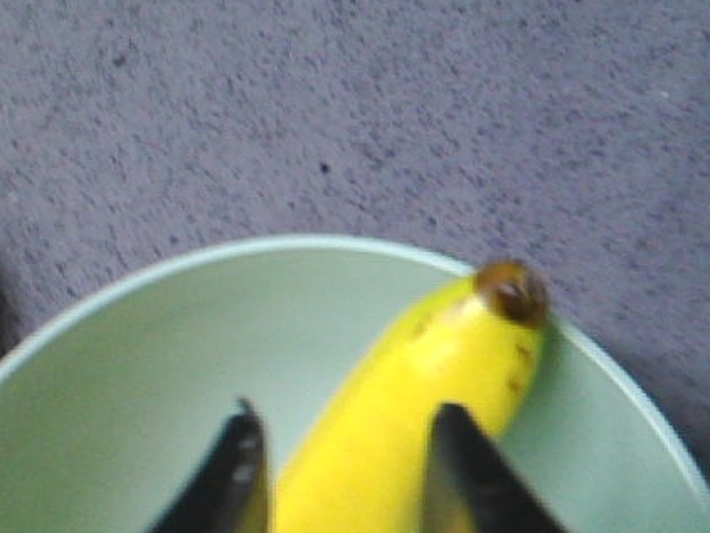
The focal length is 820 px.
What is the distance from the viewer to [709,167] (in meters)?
0.327

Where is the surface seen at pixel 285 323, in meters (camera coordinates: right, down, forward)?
(-0.020, 0.016, 0.236)

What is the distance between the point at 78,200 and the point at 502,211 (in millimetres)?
183

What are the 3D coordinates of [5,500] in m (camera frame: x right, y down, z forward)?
(-0.096, 0.064, 0.226)

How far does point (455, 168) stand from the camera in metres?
0.343

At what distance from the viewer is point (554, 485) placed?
225 millimetres

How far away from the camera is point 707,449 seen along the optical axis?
0.902 feet

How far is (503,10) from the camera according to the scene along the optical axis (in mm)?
384

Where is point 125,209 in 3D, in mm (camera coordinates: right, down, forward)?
(-100, -25, 355)

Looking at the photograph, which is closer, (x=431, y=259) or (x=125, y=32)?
(x=431, y=259)

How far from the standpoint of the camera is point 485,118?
1.162ft

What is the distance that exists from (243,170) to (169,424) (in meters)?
0.139

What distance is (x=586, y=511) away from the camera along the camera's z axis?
0.708 feet

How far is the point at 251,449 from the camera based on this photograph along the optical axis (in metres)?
0.100

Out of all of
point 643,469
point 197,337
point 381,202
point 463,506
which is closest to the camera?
point 463,506

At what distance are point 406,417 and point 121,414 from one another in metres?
0.095

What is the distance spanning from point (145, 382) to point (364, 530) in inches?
3.13

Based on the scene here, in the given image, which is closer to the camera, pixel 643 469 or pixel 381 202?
pixel 643 469

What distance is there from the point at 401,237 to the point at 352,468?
141 mm

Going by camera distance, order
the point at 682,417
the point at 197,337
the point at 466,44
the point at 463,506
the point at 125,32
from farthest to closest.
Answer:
the point at 125,32 > the point at 466,44 > the point at 682,417 > the point at 197,337 > the point at 463,506

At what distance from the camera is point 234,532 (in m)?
0.090

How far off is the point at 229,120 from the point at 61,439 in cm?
18.3

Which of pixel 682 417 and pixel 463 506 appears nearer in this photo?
pixel 463 506
